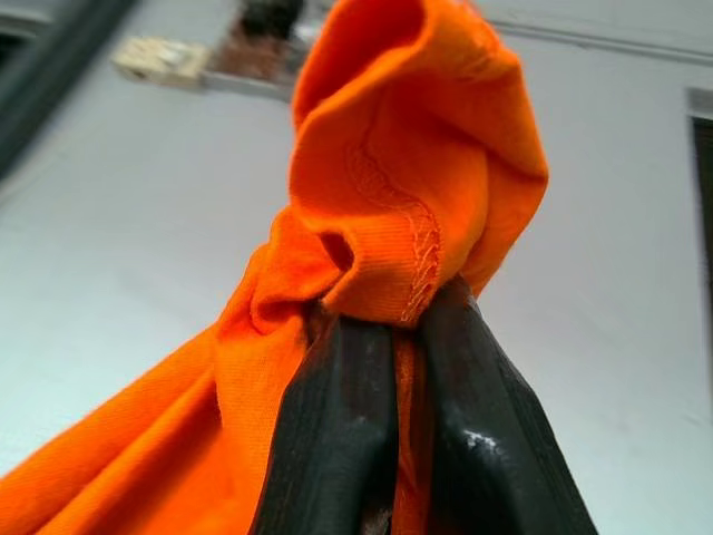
quick check: the point at (262, 375) or the point at (300, 169) closer to cam?
=> point at (300, 169)
What distance is the orange garment at (380, 190) from the camera at in cm?
=> 7.0
i need the depth for the point at (471, 273)
Measure in cm.
=> 8.8
Need depth of the point at (333, 331) from the camera. Measure in cm.
=> 6.8
Estimate the camera's range to the point at (417, 96). Measure in cm.
=> 6.8
